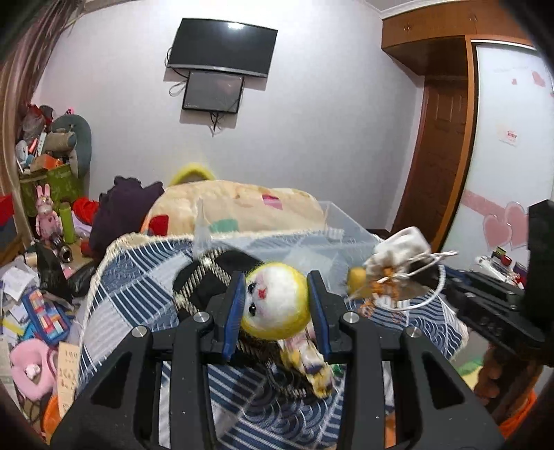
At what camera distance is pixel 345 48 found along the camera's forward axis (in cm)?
134.1

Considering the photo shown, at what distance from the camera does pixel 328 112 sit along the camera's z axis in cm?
158.1

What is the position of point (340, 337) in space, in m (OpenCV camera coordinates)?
(0.024, 0.043, 0.069)

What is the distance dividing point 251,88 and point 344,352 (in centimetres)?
165.7

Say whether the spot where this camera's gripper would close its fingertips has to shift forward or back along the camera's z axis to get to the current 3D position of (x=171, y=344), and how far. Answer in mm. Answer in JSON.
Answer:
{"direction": "back", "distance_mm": 67}

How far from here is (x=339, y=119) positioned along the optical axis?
163.6 centimetres

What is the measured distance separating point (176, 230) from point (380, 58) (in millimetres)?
2290

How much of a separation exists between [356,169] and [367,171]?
5.71 inches

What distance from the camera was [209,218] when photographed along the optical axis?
1.197 ft

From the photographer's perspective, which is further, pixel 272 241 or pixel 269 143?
pixel 269 143

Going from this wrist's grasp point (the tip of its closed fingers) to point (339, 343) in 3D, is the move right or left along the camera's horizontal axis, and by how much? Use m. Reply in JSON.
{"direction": "right", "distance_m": 0.023}

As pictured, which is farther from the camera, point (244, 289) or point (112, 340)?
point (112, 340)

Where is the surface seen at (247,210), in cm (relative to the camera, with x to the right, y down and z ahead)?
(-5.5, -2.4, 38.9)

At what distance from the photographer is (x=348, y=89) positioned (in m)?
1.53

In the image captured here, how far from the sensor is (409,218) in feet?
6.71

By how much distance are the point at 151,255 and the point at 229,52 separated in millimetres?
1482

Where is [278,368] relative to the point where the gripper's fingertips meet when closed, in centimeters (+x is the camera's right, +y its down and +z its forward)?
(0.1, 11.2, 5.0)

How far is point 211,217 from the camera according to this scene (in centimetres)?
36.6

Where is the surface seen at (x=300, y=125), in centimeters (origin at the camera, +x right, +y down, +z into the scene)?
(18.6, -78.5, 157.0)

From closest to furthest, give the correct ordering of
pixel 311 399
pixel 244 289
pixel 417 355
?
pixel 417 355
pixel 244 289
pixel 311 399

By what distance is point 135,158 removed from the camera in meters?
1.27

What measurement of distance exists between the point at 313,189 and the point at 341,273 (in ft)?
5.31

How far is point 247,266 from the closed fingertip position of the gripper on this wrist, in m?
0.07

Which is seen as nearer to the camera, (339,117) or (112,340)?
(112,340)

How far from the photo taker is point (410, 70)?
5.182ft

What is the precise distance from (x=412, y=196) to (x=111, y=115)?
114.98 inches

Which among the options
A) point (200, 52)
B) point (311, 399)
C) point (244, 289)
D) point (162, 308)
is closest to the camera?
point (244, 289)
